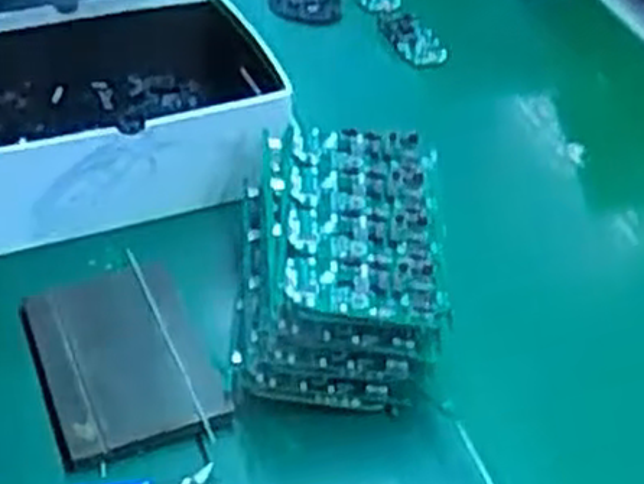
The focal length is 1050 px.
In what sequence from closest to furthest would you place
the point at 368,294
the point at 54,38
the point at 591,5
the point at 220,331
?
the point at 368,294 < the point at 220,331 < the point at 54,38 < the point at 591,5

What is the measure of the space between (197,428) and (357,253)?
0.143 m

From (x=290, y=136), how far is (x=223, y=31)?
0.205 m

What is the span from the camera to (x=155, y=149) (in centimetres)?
74.5

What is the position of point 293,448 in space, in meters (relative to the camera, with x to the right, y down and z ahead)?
(-0.017, 0.124, 0.630)

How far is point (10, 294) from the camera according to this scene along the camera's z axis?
72.4 cm

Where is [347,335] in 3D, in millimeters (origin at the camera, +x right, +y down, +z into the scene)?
(15, 55, 616)

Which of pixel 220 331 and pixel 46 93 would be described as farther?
pixel 46 93

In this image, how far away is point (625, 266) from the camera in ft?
3.343

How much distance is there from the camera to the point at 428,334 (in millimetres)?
624

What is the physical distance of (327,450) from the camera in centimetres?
63.2

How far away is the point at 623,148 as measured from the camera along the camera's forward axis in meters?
1.056

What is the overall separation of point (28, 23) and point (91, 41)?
5.2cm

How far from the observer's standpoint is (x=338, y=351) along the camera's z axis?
2.052ft

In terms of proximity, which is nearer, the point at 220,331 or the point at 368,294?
the point at 368,294

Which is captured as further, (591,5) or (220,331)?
(591,5)

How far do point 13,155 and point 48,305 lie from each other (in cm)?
10.2

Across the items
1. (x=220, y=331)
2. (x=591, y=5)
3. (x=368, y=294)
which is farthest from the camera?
(x=591, y=5)

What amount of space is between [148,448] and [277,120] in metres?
0.274

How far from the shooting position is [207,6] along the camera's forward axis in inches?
34.88

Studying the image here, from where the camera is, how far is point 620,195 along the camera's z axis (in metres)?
1.047

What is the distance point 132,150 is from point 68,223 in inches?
2.83

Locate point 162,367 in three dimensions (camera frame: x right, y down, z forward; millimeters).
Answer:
(-100, 79, 661)
